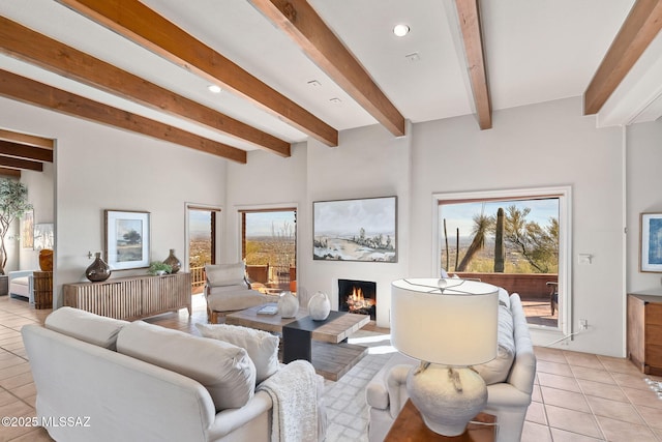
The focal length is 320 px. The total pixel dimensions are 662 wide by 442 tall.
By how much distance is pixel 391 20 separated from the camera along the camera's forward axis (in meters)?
2.42

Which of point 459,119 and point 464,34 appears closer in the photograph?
point 464,34

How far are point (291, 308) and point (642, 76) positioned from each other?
3.81 m

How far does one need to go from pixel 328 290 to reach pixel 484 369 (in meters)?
3.61

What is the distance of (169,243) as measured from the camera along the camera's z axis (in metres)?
5.70

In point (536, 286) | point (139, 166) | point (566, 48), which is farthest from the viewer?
point (139, 166)

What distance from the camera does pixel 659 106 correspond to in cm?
306

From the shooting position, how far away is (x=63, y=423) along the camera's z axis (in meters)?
1.96

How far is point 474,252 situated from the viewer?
4.58 meters

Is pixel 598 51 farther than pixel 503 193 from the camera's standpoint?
No

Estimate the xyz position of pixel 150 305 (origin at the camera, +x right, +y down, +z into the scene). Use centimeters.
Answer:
(-285, 134, 499)

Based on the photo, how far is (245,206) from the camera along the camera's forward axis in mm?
6508

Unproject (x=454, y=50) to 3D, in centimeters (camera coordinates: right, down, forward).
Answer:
(109, -151, 280)

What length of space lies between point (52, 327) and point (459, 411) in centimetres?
257

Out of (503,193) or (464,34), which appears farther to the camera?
(503,193)

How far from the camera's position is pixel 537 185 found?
155 inches

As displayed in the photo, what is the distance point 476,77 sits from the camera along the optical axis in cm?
287

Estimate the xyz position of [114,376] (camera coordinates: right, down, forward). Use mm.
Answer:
(-1065, 762, 1553)

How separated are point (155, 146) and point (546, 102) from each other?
5931mm

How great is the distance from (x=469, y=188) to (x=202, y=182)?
4864 millimetres

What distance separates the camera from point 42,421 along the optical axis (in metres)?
2.18

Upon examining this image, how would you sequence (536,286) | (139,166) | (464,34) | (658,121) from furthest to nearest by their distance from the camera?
1. (139,166)
2. (536,286)
3. (658,121)
4. (464,34)

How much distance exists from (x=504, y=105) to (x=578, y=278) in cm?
230
